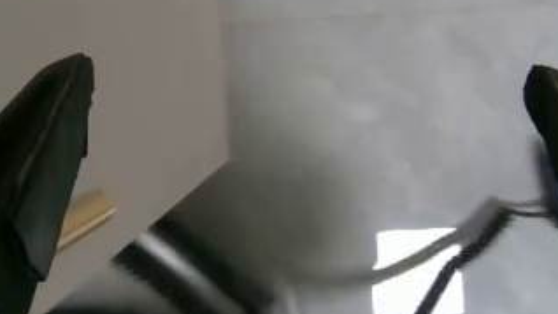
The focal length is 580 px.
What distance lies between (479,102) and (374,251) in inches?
9.12

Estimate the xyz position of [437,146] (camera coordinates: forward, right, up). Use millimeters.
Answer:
(726, 199, 15)

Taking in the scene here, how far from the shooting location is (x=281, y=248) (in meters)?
0.765

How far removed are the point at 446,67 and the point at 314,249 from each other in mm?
287

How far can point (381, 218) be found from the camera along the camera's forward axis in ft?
2.455

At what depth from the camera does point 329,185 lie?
74.6 centimetres

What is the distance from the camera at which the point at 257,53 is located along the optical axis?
0.720 m

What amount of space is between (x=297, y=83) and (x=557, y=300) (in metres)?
0.427

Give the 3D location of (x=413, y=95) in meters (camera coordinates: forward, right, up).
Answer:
(0.717, 0.168, 0.078)

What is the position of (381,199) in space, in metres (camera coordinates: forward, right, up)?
(0.744, 0.130, -0.052)

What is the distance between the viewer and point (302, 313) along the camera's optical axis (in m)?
0.777

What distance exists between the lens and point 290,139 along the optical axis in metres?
0.736

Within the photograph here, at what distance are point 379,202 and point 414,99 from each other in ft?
0.457

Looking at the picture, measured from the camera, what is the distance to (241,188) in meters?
0.754

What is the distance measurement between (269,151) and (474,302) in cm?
32.4

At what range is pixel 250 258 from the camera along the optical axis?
0.771 metres

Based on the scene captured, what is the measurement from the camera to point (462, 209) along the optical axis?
29.04 inches

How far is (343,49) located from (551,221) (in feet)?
1.108
